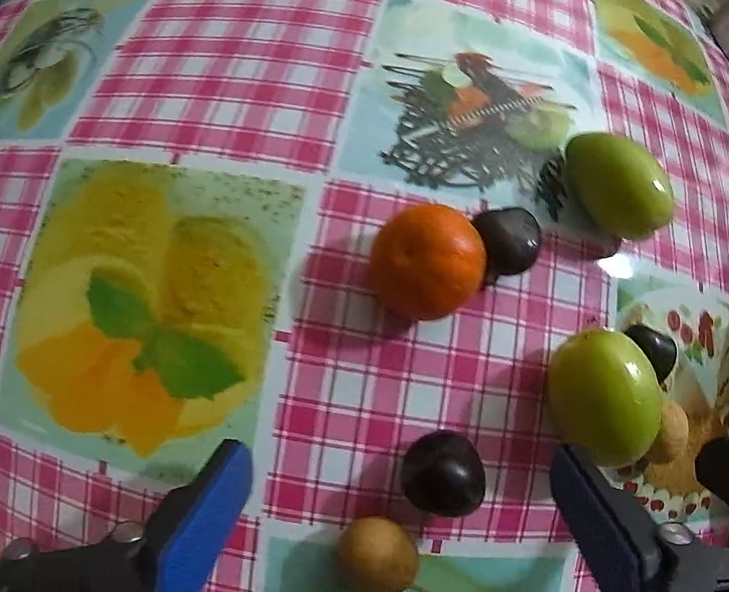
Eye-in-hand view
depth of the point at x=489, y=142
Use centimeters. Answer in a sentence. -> The point at x=489, y=142 lies at roughly 17.1 cm from the camera.
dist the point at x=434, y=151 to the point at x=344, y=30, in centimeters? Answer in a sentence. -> The direct distance between the point at x=434, y=151 and the point at x=344, y=30 works out to 8.0 cm.
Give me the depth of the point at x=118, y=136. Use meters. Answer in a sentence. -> The range from the camera to the point at x=118, y=136 is 0.155 m.
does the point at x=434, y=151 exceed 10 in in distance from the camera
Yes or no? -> no
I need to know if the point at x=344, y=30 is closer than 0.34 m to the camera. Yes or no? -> yes
